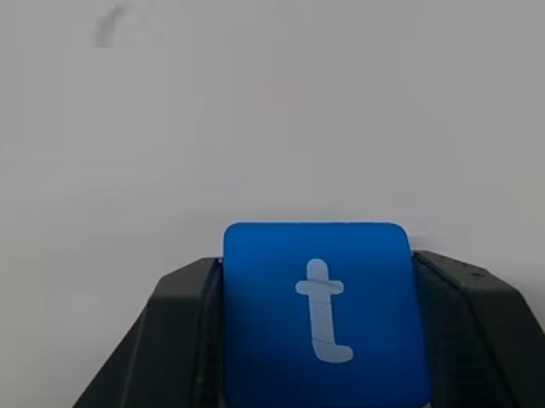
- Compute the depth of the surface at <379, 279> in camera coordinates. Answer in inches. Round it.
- 4 in.
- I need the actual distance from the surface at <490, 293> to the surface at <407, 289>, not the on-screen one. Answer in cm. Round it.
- 2 cm.
